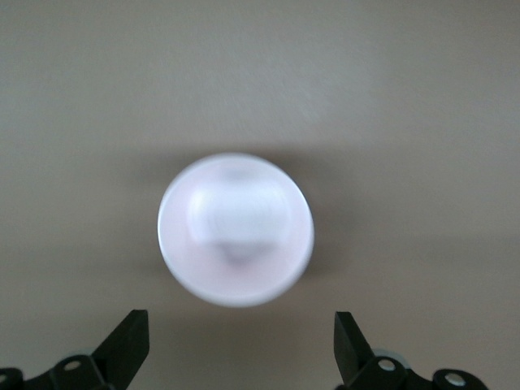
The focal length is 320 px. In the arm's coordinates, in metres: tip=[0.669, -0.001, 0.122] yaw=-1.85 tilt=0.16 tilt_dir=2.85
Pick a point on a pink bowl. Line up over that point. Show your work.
Pink bowl: pixel (236, 229)
Where the gripper would land: (251, 235)
Gap right in the picture ≈ -0.014 m
Gap up in the picture ≈ 0.005 m
Picture right, in the arm's axes = (cos(yaw), sin(yaw)) = (cos(-1.85), sin(-1.85)) = (-0.276, -0.961)
Picture up, in the arm's axes = (-sin(yaw), cos(yaw)) = (0.961, -0.276)
Move = gap right · picture right + gap up · picture up = -0.014 · (-0.276, -0.961) + 0.005 · (0.961, -0.276) = (0.009, 0.012) m
Target = tip + move = (0.669, -0.001) + (0.009, 0.012) = (0.678, 0.011) m
Length of the move = √(0.009² + 0.012²) = 0.015 m
Lined up already (within 0.02 m)? 0.015 < 0.02, so yes
